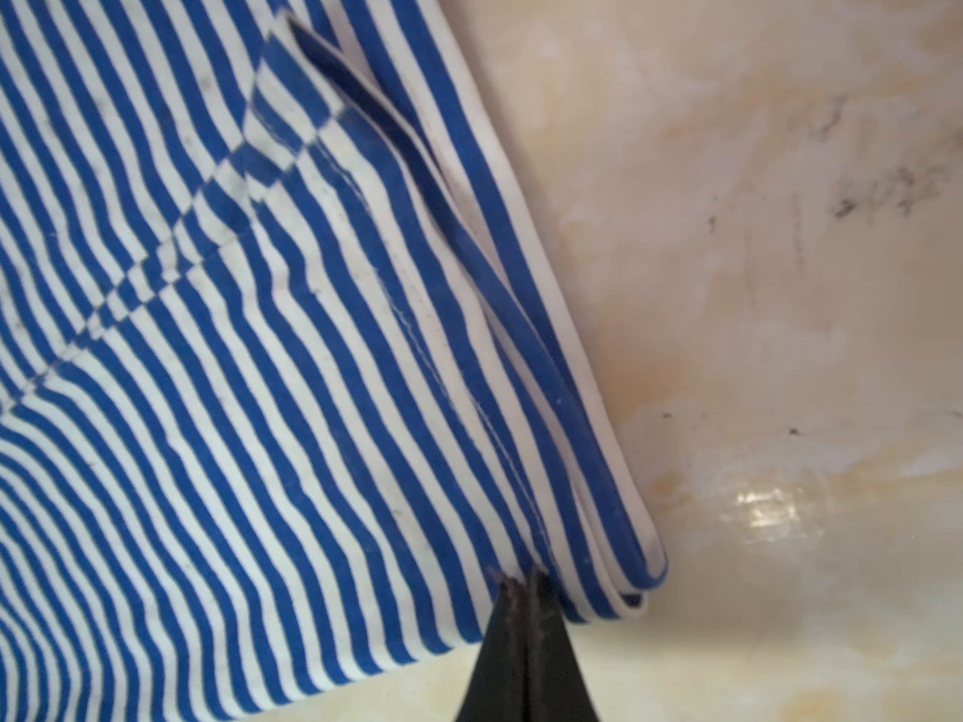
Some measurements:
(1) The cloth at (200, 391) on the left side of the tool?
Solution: yes
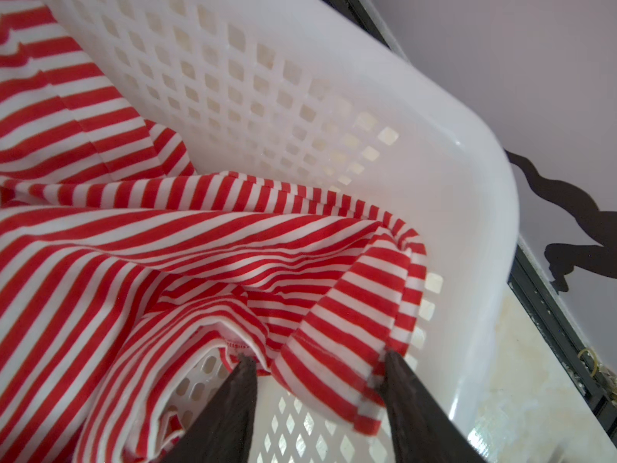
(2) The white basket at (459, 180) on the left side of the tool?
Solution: no
